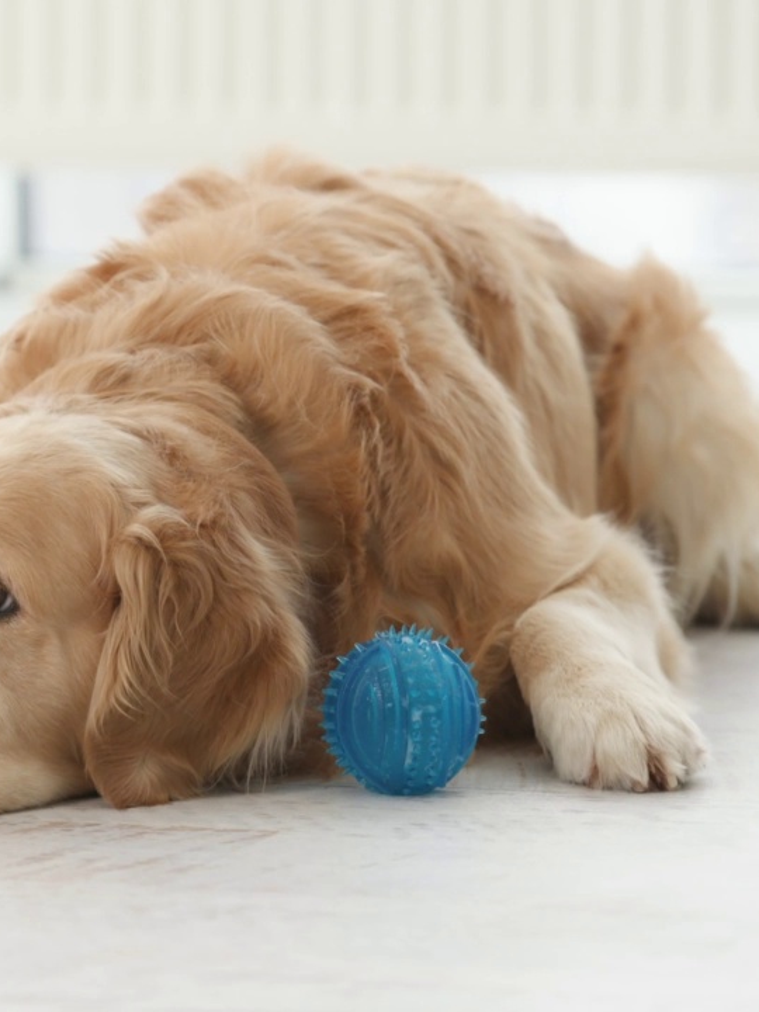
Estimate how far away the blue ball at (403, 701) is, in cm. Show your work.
Opposite edges: (402, 627), (402, 797)
Actual span ~ 8.0 cm
Span in pixels = 797 - 627 = 170 px
Focal length ~ 4100 px
Distance = focal length * actual span / span in pixels = 4100 * 8.0 / 170 = 192.9 cm
